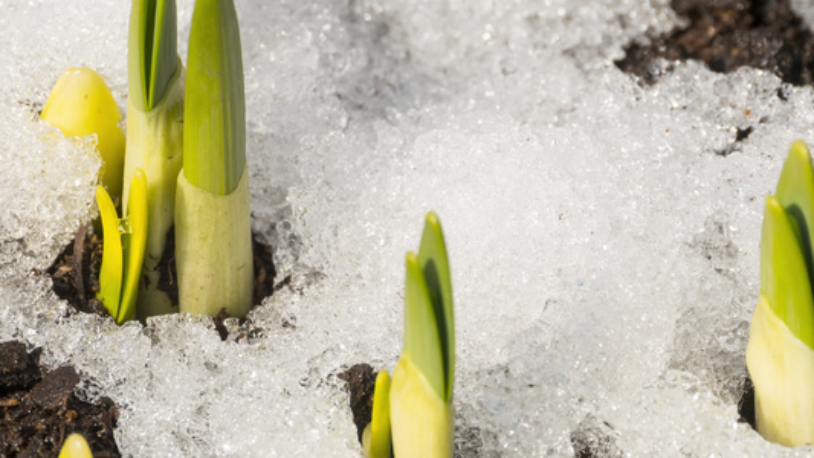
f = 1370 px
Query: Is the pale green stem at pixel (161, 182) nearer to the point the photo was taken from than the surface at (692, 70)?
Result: Yes
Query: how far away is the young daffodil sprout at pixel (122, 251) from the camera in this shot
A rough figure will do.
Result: The young daffodil sprout at pixel (122, 251) sits about 37 cm away.
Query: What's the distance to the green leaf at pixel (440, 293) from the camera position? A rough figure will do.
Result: Its depth is about 31 cm.
